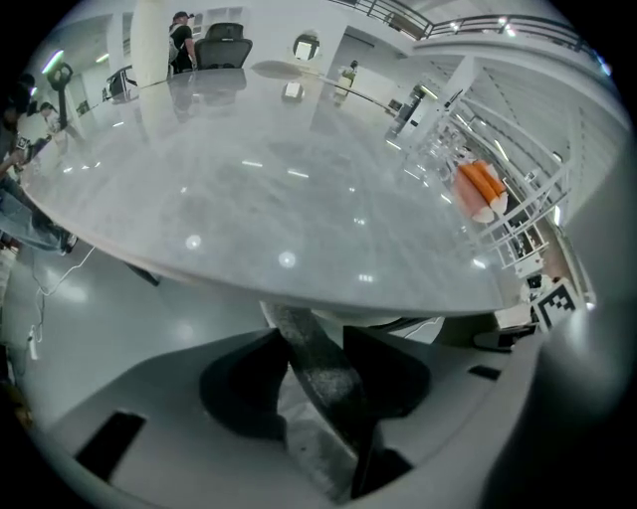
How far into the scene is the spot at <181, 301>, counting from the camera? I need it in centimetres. 54.7
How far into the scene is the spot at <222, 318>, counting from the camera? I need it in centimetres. 58.3
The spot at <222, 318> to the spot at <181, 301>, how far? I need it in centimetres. 22.1
